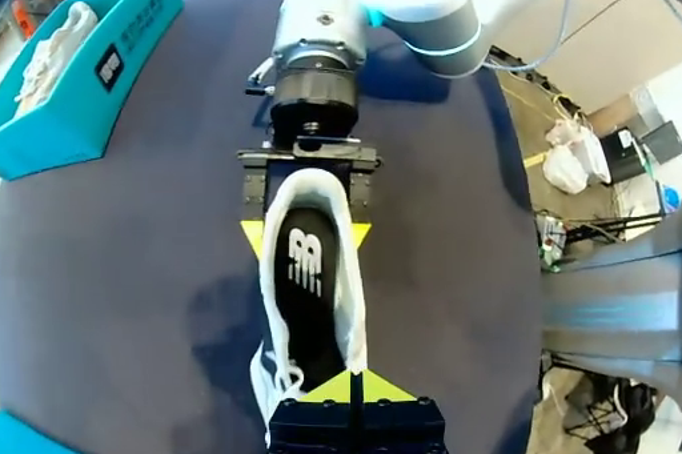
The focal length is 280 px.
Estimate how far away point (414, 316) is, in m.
0.31
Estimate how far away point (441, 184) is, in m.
0.35
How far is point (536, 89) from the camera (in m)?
1.70
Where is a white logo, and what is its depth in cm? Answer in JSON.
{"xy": [305, 249], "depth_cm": 25.1}
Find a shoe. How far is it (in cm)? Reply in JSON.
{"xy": [312, 290], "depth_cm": 25.1}
